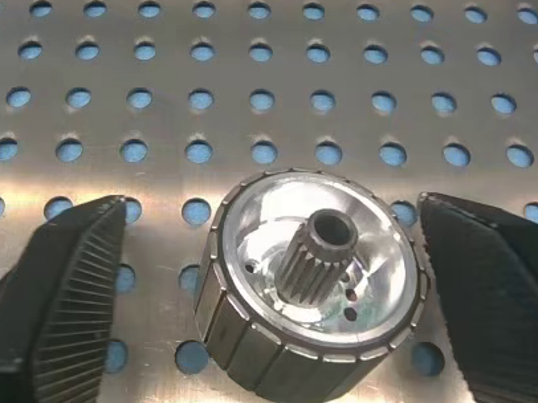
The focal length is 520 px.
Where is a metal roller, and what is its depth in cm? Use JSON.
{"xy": [314, 283], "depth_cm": 8.5}
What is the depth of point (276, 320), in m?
0.084
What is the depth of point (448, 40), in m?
0.153
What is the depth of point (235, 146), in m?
0.131
